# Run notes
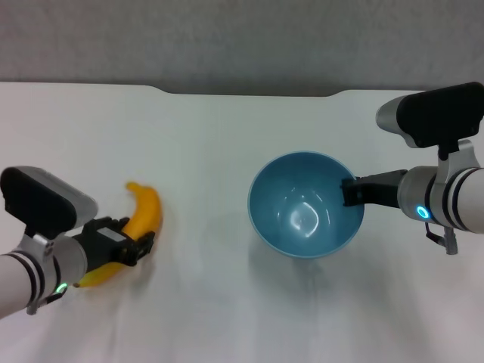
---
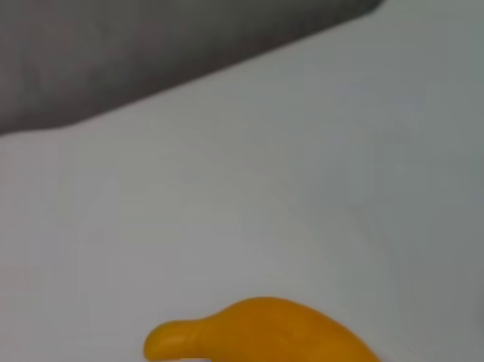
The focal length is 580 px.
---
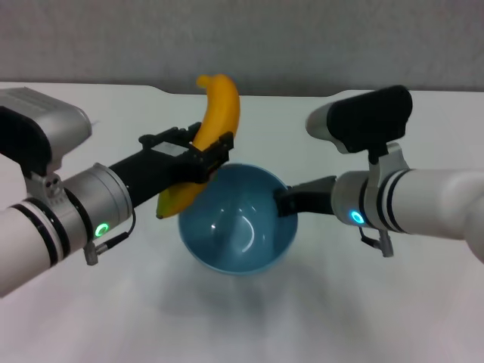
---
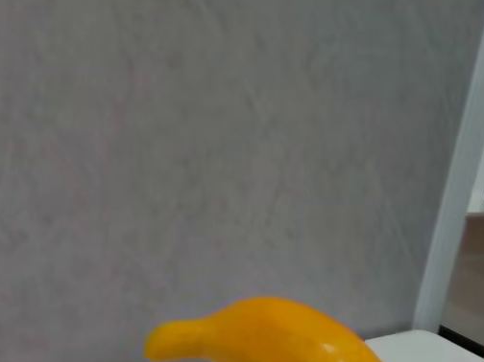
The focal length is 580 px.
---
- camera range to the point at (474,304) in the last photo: 1792 millimetres
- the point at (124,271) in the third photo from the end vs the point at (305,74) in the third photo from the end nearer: the point at (124,271) in the third photo from the end
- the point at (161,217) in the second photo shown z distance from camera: 332 millimetres
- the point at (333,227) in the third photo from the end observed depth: 308 millimetres
